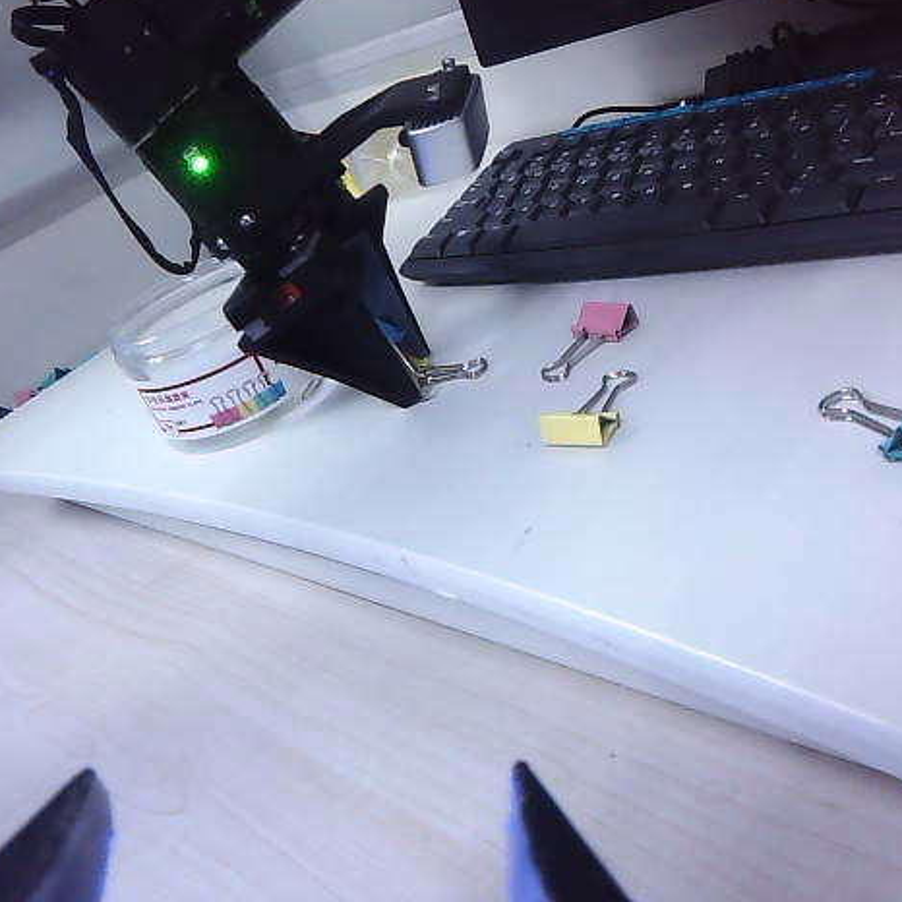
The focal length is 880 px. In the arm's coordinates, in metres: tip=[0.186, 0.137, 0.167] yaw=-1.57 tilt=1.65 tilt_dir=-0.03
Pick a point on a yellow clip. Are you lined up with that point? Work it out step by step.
Yellow clip: pixel (589, 426)
Where the gripper would land if lowered vertically: below the image
Gap right in the image ~ 0.049 m
Gap up in the image ~ 0.219 m
Image right, in the arm's axes = (cos(yaw), sin(yaw)) = (cos(-1.57), sin(-1.57)) = (0.001, -1.000)
Image up, in the arm's axes = (-sin(yaw), cos(yaw)) = (1.000, 0.001)
Move = gap right * image right + gap up * image up = 0.049 * (0.001, -1.000) + 0.219 * (1.000, 0.001) = (0.219, -0.049) m
New position = tip + move = (0.186, 0.137) + (0.219, -0.049) = (0.405, 0.088) m
Length of the move = sqrt(0.219**2 + (-0.049)**2) = 0.224 m
Lined up (within 0.02 m)? 0.224 >= 0.02, so no
